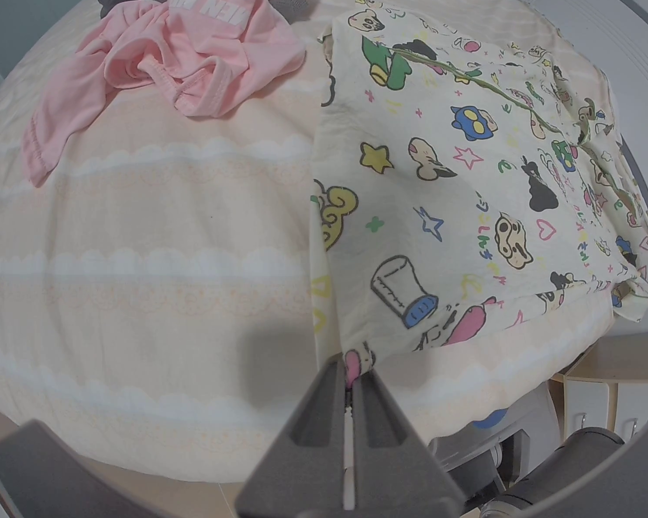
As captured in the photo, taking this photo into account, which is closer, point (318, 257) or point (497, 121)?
point (318, 257)

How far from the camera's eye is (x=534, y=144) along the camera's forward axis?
0.534ft

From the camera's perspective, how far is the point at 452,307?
0.110 metres

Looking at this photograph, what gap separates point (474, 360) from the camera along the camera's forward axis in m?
0.118

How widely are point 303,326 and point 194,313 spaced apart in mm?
57

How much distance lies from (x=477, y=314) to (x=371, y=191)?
94 mm

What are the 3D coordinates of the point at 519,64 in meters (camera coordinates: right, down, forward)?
(0.324, -0.325, 0.209)

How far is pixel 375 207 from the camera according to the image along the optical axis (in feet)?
0.369

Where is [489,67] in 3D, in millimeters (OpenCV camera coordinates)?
(197, -232, 172)

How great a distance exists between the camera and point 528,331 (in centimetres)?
12.5

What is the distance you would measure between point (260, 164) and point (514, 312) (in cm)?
18.8

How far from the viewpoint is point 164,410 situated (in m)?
0.095

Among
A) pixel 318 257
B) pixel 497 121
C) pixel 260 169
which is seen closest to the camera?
pixel 318 257

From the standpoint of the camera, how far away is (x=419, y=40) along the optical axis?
0.542ft

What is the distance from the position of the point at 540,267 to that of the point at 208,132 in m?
0.258

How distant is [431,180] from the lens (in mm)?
127

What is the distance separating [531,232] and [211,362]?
0.229m

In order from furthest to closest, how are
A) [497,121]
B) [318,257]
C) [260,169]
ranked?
[497,121], [260,169], [318,257]

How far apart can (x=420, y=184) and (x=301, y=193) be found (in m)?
0.072

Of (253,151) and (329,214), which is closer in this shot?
(329,214)

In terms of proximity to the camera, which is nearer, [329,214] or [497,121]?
[329,214]

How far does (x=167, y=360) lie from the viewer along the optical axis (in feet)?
0.331

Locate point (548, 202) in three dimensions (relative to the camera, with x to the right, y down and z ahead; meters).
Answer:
(0.200, -0.047, 0.140)
